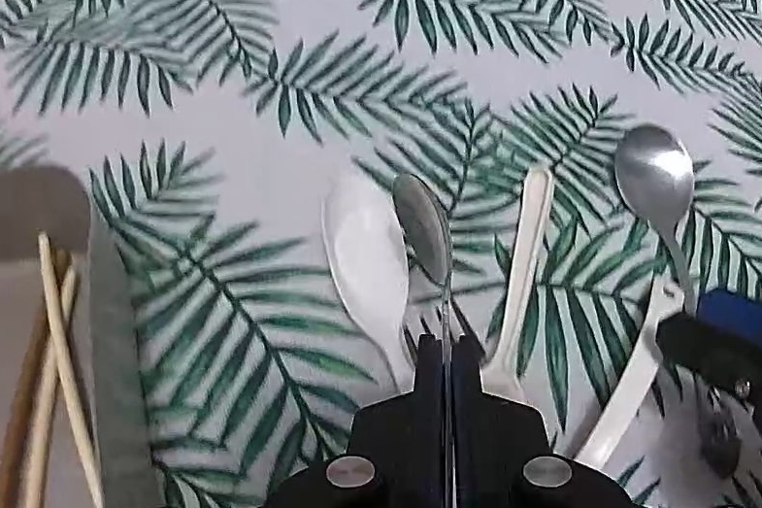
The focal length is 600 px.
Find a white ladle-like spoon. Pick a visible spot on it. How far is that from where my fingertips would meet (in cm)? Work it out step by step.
Where the fingertips would meet: pixel (447, 361), depth ≈ 13.1 cm
White ladle-like spoon: pixel (364, 243), depth ≈ 23.0 cm
Ahead = object depth - fingertip depth = 23.0 - 13.1 = 9.9 cm
Right of the fingertips ≈ -3.2 cm
Down from the fingertips ≈ -2.0 cm
Distance = √(ahead² + right² + down²) = √(9.9² + (-3.2)² + (-2.0)²) = 10.6 cm
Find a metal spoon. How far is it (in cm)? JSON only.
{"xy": [655, 178], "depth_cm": 25.9}
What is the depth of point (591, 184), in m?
0.27
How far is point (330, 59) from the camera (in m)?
0.30
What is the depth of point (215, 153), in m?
0.25
